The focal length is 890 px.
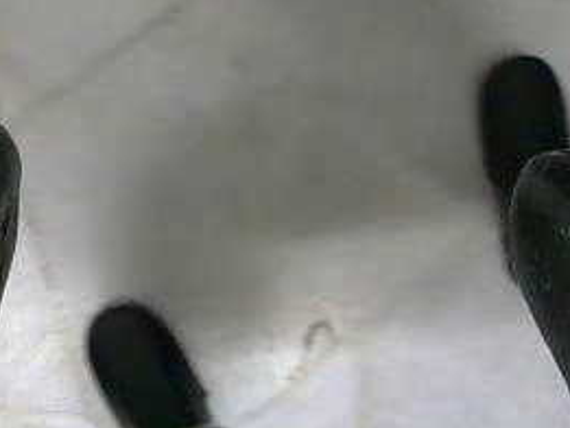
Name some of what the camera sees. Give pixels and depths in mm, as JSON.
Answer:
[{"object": "white tiled floor", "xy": [228, 119], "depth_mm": 681}]

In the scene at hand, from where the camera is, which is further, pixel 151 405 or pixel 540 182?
pixel 151 405

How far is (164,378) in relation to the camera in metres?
0.651

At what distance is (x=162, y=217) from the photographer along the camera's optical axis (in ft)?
2.230

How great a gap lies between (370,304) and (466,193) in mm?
117

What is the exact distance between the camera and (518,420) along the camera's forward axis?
74.7 centimetres

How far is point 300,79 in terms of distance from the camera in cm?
68.8

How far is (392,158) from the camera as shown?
71.1 cm

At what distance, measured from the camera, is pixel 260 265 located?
700mm

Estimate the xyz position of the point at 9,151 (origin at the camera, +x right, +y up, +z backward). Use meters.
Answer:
(-0.031, 0.007, -0.099)

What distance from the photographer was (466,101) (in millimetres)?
716

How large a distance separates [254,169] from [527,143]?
0.691 ft

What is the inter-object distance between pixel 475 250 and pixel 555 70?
0.156 metres

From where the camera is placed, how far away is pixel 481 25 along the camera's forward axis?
2.322ft

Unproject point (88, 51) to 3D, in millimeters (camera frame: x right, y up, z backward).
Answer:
(-148, 121, -651)

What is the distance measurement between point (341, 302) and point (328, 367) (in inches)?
2.06

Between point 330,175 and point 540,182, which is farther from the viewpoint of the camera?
point 330,175
